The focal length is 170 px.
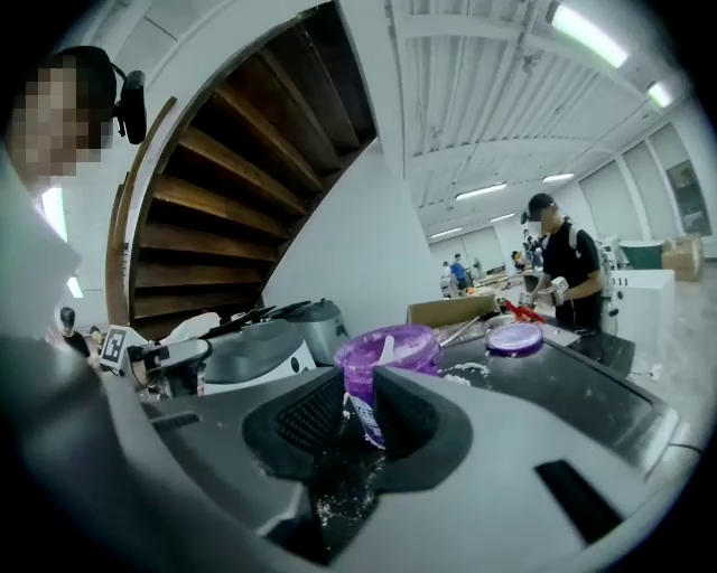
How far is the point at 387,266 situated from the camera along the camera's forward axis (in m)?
1.442

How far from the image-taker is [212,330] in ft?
1.369

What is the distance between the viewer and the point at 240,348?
36.8cm

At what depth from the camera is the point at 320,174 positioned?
1.408m

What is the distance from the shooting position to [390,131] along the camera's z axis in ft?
3.889

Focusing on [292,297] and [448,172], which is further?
[448,172]

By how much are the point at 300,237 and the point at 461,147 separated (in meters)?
2.419

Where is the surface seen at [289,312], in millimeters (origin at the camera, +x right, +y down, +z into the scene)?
(-445, 189, 1045)

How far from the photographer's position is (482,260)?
4217mm

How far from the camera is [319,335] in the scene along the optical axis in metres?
1.004

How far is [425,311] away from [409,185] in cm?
250.1

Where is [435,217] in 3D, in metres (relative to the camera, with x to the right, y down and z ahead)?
(1.805, -1.552, 3.600)

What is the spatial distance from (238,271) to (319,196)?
3.396 ft

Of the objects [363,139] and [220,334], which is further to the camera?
[363,139]

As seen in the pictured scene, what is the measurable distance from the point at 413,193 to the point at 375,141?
1.757 meters

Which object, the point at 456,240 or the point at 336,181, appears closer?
the point at 336,181

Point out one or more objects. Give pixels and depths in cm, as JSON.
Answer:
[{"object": "tub", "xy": [360, 387], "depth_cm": 19.1}, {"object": "white scoop", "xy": [388, 348], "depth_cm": 22.1}]

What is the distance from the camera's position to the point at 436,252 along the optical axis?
4.306 metres
